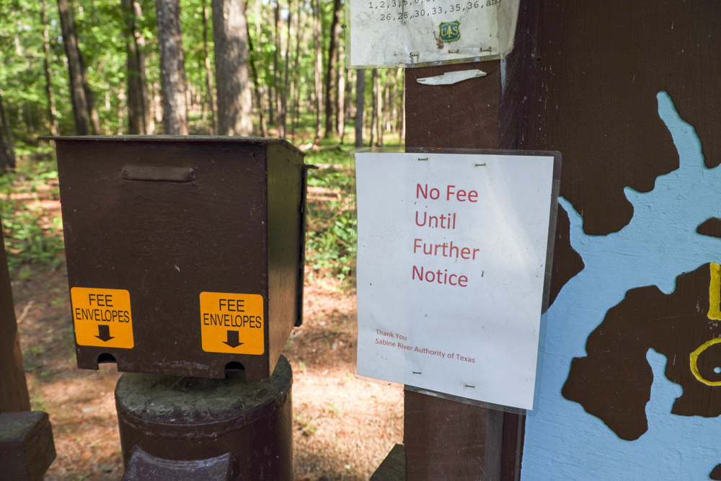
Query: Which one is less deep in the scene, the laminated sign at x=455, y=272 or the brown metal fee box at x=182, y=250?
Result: the laminated sign
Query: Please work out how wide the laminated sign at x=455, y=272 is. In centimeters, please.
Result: approximately 20.9 cm
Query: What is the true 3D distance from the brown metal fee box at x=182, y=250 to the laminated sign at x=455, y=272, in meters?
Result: approximately 0.351 m
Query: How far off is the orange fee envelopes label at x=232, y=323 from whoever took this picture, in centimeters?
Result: approximately 69.6 cm
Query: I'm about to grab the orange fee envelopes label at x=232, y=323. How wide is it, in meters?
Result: approximately 0.088 m
